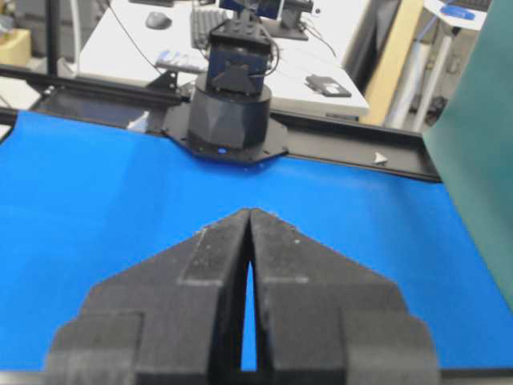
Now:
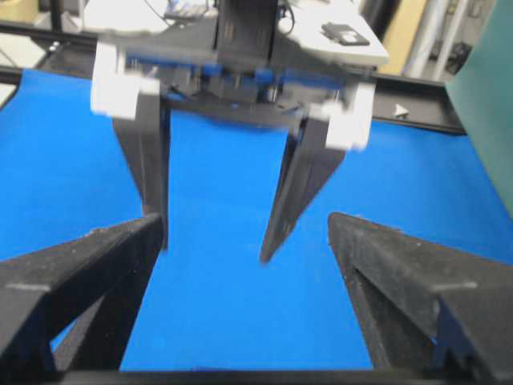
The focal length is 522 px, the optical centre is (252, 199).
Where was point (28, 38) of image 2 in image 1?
[24, 81]
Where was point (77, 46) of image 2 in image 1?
[71, 90]
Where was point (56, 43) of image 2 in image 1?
[51, 87]
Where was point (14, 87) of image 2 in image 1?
[9, 127]
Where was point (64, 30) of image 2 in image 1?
[60, 75]
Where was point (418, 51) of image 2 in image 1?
[399, 103]
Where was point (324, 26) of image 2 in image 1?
[308, 78]
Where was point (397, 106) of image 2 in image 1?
[377, 154]
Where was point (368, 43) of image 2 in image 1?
[350, 95]
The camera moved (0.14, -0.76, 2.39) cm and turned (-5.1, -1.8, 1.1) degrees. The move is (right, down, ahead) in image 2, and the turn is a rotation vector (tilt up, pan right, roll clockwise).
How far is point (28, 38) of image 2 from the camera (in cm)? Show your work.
In image 1: (24, 81)
Lens distortion: small
Without the rotation = (24, 81) rotated by (5.1, 1.8, -1.1) degrees = (35, 37)
Disparity in x = 35 − 28 = 7 px, too small to triangulate
Estimated depth ≈ 82.9 cm
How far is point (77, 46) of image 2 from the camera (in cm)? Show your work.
In image 1: (71, 90)
Lens distortion: small
Without the rotation = (71, 90) rotated by (5.1, 1.8, -1.1) degrees = (83, 45)
Disparity in x = 83 − 77 = 6 px, too small to triangulate
Estimated depth ≈ 82.6 cm
